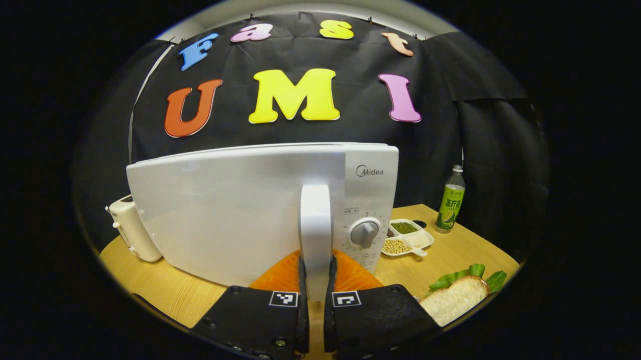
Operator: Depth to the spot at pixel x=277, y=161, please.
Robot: 117 millimetres.
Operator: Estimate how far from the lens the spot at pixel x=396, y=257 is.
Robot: 270 millimetres.
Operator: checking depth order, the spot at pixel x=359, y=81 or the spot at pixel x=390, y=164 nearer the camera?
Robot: The spot at pixel x=390, y=164.
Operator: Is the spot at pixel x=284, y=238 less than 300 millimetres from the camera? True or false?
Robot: True.
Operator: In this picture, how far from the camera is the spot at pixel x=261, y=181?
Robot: 121 millimetres.
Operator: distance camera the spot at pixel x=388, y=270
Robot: 238 millimetres.
